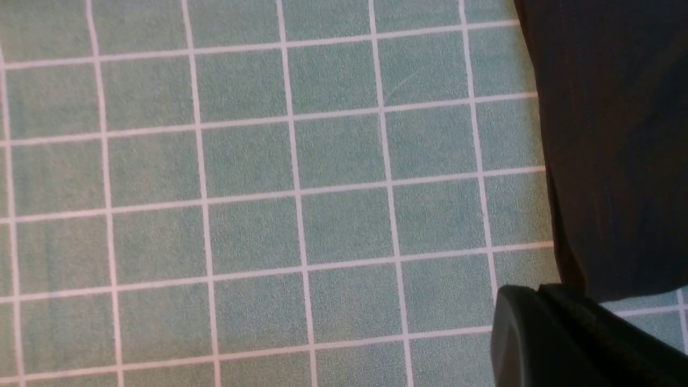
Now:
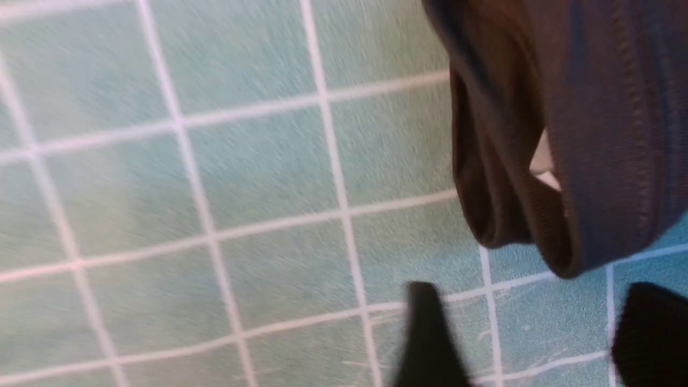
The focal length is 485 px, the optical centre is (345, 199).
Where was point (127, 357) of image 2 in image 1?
out of view
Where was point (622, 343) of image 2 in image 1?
on the gripper
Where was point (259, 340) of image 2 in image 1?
out of view
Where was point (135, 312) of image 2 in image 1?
out of view
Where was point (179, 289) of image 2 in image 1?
out of view
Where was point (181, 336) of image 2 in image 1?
out of view
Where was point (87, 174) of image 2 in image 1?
out of view
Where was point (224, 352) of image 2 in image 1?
out of view
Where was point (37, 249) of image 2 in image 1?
out of view
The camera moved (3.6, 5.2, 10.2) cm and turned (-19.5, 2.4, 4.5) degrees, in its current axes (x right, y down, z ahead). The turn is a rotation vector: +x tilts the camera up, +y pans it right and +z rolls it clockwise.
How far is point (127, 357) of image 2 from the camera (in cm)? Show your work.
In image 1: out of view, so can't triangulate
Depth by eye ≈ 18.2 cm
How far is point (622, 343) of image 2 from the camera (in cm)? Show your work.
In image 1: it moves with the camera, so can't triangulate
Depth by eye ≈ 11.3 cm
